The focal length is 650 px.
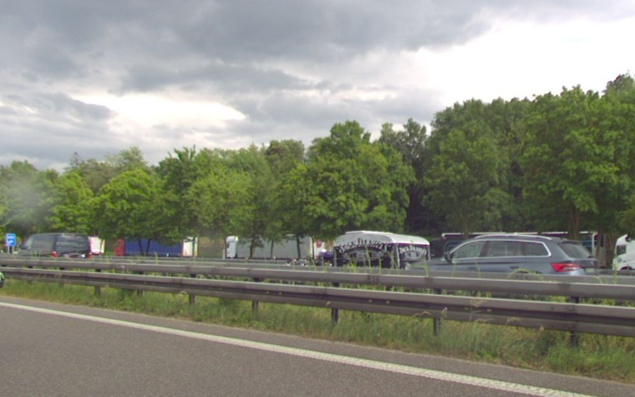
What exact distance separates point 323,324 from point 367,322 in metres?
0.66

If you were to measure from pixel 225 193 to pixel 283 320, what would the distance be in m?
53.8

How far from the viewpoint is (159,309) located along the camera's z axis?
41.6ft

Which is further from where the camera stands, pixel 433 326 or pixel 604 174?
pixel 604 174

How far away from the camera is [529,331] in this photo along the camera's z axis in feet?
27.1

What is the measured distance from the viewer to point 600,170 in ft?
115

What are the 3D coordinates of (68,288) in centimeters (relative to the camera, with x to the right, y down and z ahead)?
(-610, 216, 1667)

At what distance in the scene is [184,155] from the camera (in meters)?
69.4

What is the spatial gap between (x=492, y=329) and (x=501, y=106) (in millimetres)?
72587

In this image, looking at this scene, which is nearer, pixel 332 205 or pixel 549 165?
pixel 549 165

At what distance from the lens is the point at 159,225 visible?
68.0 metres

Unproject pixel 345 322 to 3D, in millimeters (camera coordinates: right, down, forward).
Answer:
(403, 1741, 9391)

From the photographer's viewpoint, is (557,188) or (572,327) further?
(557,188)

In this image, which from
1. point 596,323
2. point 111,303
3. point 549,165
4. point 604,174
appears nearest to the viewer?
point 596,323

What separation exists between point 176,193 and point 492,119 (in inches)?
1468

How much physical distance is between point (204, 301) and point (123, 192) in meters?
61.9

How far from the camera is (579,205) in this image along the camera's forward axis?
1401 inches

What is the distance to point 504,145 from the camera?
2912 inches

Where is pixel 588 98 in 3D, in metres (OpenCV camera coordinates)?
(16.36, -5.89, 38.27)

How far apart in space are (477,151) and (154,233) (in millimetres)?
36471

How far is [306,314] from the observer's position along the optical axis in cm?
1070

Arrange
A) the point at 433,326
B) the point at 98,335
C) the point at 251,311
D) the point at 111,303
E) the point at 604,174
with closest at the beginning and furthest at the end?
the point at 433,326 → the point at 98,335 → the point at 251,311 → the point at 111,303 → the point at 604,174

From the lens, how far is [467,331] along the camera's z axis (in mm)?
9056
